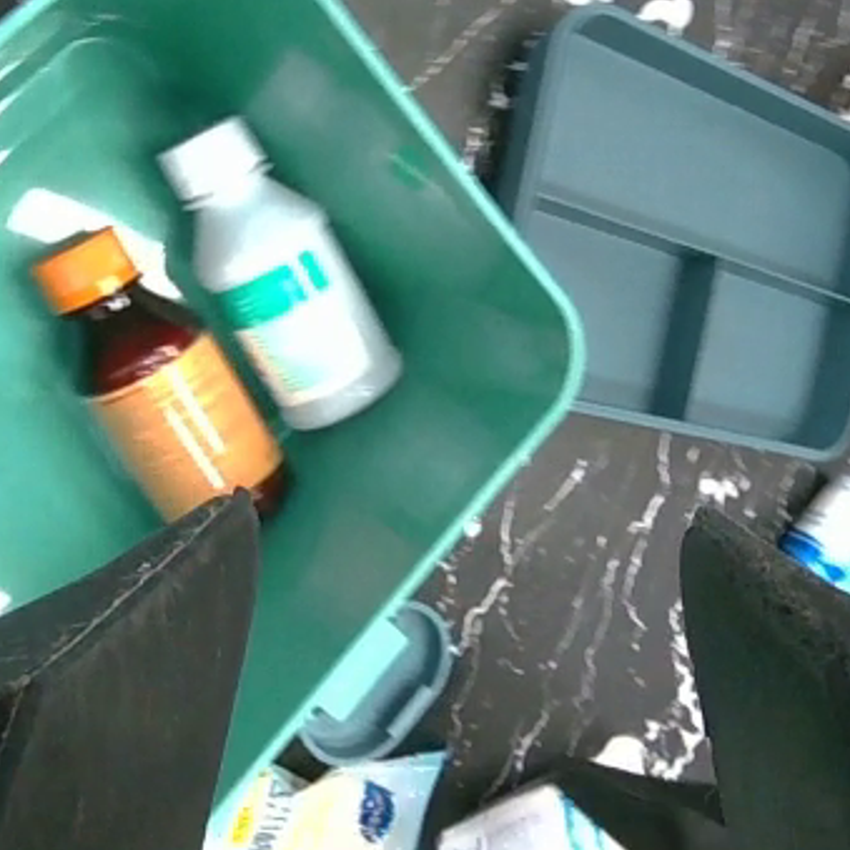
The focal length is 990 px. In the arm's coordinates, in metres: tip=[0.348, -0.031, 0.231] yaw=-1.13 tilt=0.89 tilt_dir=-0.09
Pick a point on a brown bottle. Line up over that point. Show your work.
Brown bottle: pixel (184, 425)
Going straight down, the gripper lands at: (173, 391)
Gap right in the picture: about 0.003 m
Gap up in the picture: about -0.010 m
Picture right, in the arm's axes = (cos(yaw), sin(yaw)) = (cos(-1.13), sin(-1.13)) = (0.427, -0.904)
Picture up, in the arm's axes = (-sin(yaw), cos(yaw)) = (0.904, 0.427)
Move = gap right * picture right + gap up * picture up = 0.003 * (0.427, -0.904) + (-0.010) * (0.904, 0.427) = (-0.008, -0.007) m
Goal = tip + move = (0.348, -0.031) + (-0.008, -0.007) = (0.340, -0.038) m
Distance to move = sqrt((-0.008)^2 + (-0.007)^2) = 0.011 m
Lined up to begin with (within 0.02 m)? 0.011 < 0.02, so yes
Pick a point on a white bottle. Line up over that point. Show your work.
White bottle: pixel (269, 259)
Going straight down, the gripper lands at: (173, 391)
Gap right in the picture: about 0.030 m
Gap up in the picture: about 0.039 m
Picture right, in the arm's axes = (cos(yaw), sin(yaw)) = (cos(-1.13), sin(-1.13)) = (0.427, -0.904)
Picture up, in the arm's axes = (-sin(yaw), cos(yaw)) = (0.904, 0.427)
Move = gap right * picture right + gap up * picture up = 0.030 * (0.427, -0.904) + 0.039 * (0.904, 0.427) = (0.048, -0.010) m
Goal = tip + move = (0.348, -0.031) + (0.048, -0.010) = (0.396, -0.041) m
Distance to move = sqrt(0.048^2 + (-0.010)^2) = 0.049 m
Lined up to begin with (within 0.02 m)? 0.049 >= 0.02, so no
